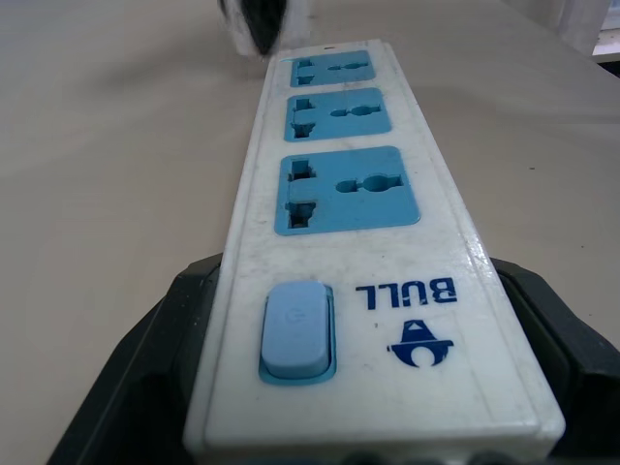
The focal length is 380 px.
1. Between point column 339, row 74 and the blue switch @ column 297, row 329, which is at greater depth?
point column 339, row 74
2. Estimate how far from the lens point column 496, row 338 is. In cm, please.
6.1
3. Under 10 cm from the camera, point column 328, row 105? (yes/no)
No
